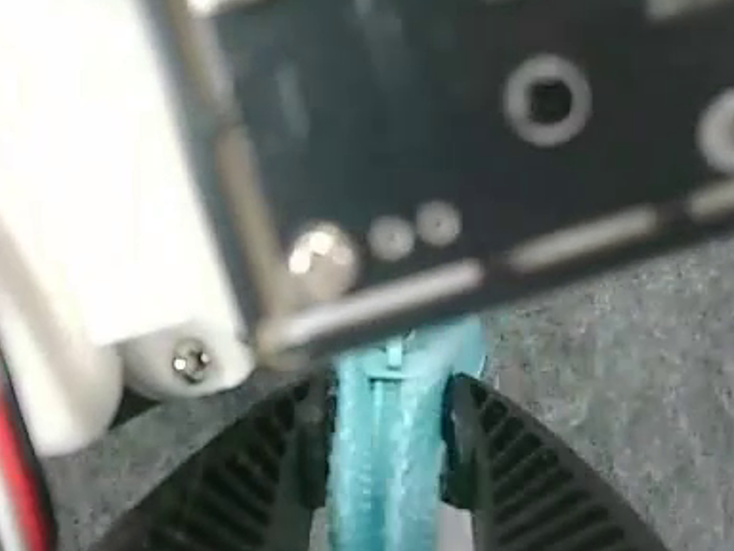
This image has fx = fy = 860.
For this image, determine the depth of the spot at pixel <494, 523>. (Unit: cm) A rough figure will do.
About 10cm.
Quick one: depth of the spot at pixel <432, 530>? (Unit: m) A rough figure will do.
About 0.13m.
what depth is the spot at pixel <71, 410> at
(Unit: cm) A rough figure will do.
About 9cm.
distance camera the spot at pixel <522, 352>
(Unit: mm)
About 215mm.
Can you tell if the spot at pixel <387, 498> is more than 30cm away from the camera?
No.
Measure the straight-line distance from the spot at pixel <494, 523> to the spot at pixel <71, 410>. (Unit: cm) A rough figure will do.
About 5cm.
